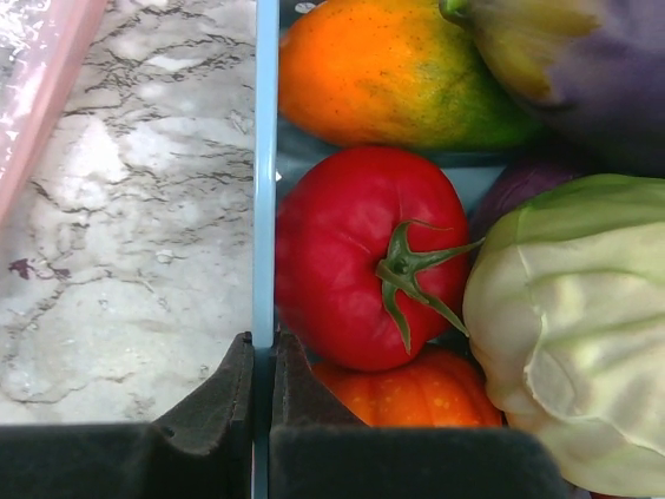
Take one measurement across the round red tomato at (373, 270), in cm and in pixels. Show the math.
True span ≈ 7.6 cm
Edge pixels: (373, 146), (373, 369)
Span in pixels = 369 - 146 = 223 px
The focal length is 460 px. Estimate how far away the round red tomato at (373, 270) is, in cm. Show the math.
Depth = focal length * true span / span in pixels = 460 * 7.6 / 223 = 15.7 cm
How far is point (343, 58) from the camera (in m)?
0.144
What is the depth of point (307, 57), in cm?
14.8
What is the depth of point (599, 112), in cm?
12.1
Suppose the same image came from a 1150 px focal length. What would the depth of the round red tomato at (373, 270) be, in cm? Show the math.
Depth = focal length * true span / span in pixels = 1150 * 7.6 / 223 = 39.2 cm
